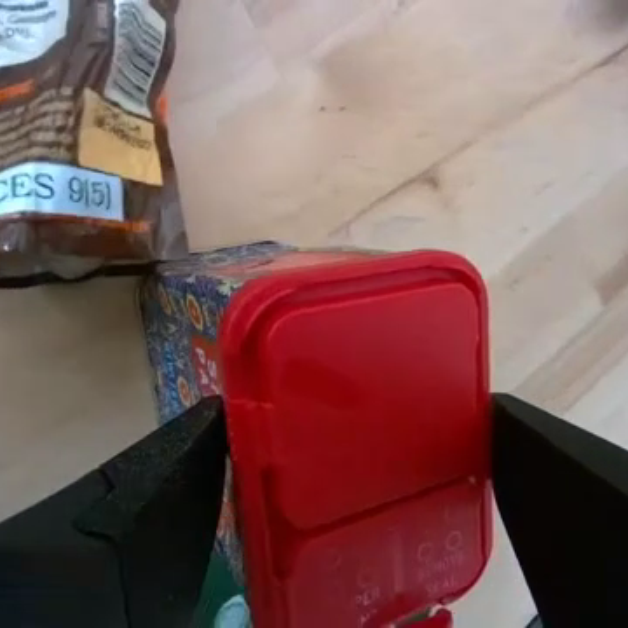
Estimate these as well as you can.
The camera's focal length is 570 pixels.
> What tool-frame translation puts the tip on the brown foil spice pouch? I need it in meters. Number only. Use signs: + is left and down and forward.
0.062, -0.052, 0.015
